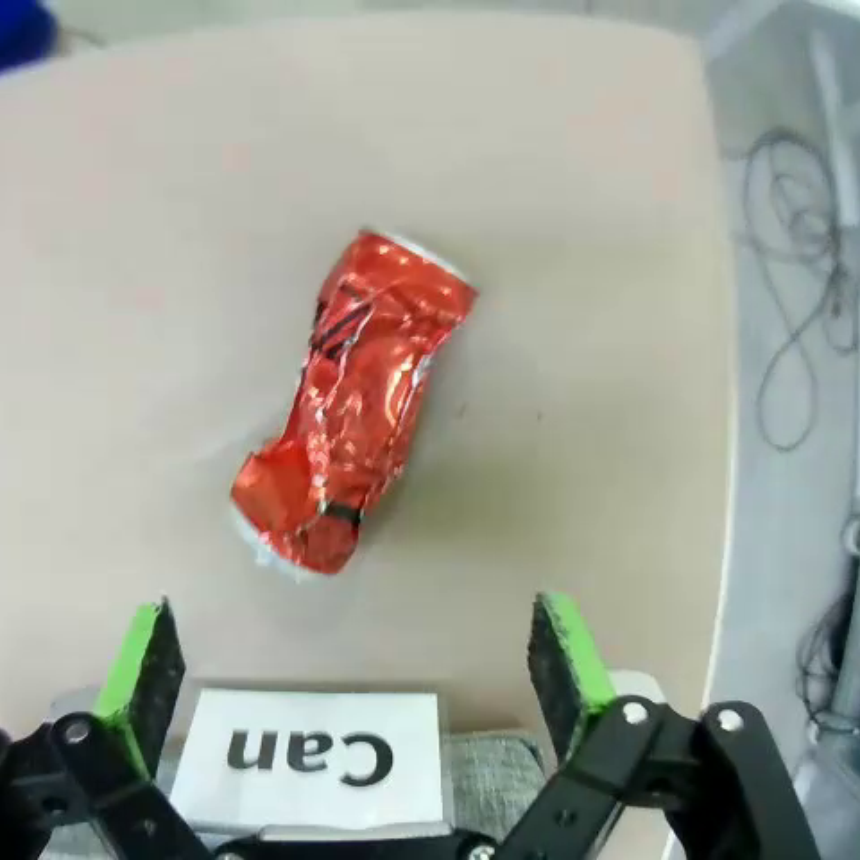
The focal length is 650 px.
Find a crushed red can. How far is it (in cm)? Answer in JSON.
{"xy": [391, 303], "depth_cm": 21.7}
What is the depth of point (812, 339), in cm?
104.1
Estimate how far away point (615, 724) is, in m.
0.089
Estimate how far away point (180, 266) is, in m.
0.265
